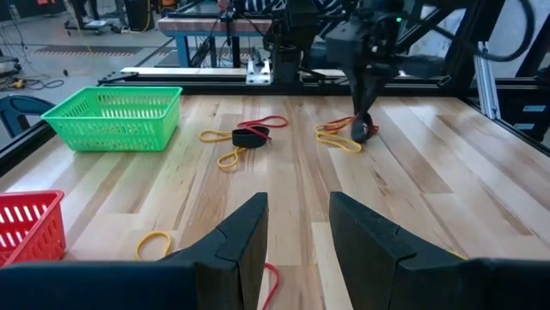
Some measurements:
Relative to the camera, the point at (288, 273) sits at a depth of 23.4 cm.
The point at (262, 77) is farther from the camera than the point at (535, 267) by 55.2 cm.
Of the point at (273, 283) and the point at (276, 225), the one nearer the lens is the point at (273, 283).
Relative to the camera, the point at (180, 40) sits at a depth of 150.6 cm.
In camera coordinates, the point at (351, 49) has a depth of 32.6 cm.
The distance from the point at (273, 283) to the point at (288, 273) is 1.5 cm.
